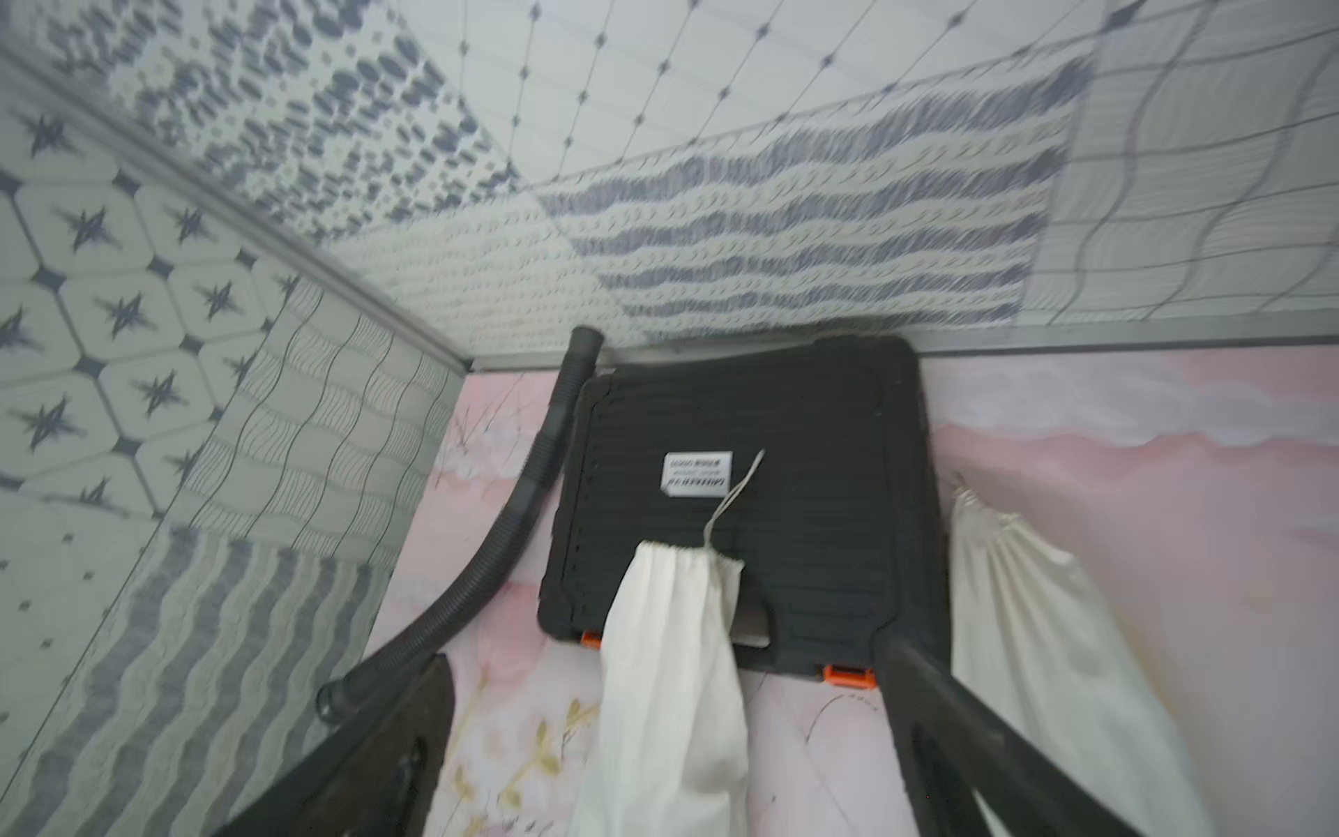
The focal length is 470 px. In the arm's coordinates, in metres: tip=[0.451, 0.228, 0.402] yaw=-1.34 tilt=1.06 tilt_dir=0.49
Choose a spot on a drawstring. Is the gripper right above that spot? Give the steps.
Drawstring: pixel (736, 489)
Spot straight below the gripper: (851, 702)
Error right in the picture ~ -0.062 m
Error up in the picture ~ 0.153 m
Picture right, in the arm's axes = (cos(yaw), sin(yaw)) = (cos(-1.34), sin(-1.34)) = (0.229, -0.973)
Picture up, in the arm's axes = (-sin(yaw), cos(yaw)) = (0.973, 0.229)
Move = error right * picture right + error up * picture up = -0.062 * (0.229, -0.973) + 0.153 * (0.973, 0.229) = (0.135, 0.095) m
Goal = tip + move = (0.451, 0.228) + (0.135, 0.095) = (0.586, 0.323) m
Distance to move = sqrt(0.135**2 + 0.095**2) = 0.165 m
Lined up (within 0.02 m)? 0.165 >= 0.02, so no
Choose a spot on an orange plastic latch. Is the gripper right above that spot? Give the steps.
Orange plastic latch: pixel (848, 678)
Spot straight below the gripper: (851, 702)
Error right in the picture ~ 0.006 m
Error up in the picture ~ 0.013 m
Picture right, in the arm's axes = (cos(yaw), sin(yaw)) = (cos(-1.34), sin(-1.34)) = (0.229, -0.973)
Picture up, in the arm's axes = (-sin(yaw), cos(yaw)) = (0.973, 0.229)
Move = error right * picture right + error up * picture up = 0.006 * (0.229, -0.973) + 0.013 * (0.973, 0.229) = (0.014, -0.003) m
Goal = tip + move = (0.451, 0.228) + (0.014, -0.003) = (0.465, 0.225) m
Distance to move = sqrt(0.014**2 + (-0.003)**2) = 0.014 m
Lined up (within 0.02 m)? 0.014 < 0.02, so yes
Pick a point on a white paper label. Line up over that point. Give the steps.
White paper label: pixel (694, 475)
Spot straight below the gripper: (851, 702)
Error right in the picture ~ -0.104 m
Error up in the picture ~ 0.175 m
Picture right, in the arm's axes = (cos(yaw), sin(yaw)) = (cos(-1.34), sin(-1.34)) = (0.229, -0.973)
Picture up, in the arm's axes = (-sin(yaw), cos(yaw)) = (0.973, 0.229)
Move = error right * picture right + error up * picture up = -0.104 * (0.229, -0.973) + 0.175 * (0.973, 0.229) = (0.146, 0.141) m
Goal = tip + move = (0.451, 0.228) + (0.146, 0.141) = (0.597, 0.369) m
Distance to move = sqrt(0.146**2 + 0.141**2) = 0.203 m
Lined up already (within 0.02 m)? 0.203 >= 0.02, so no
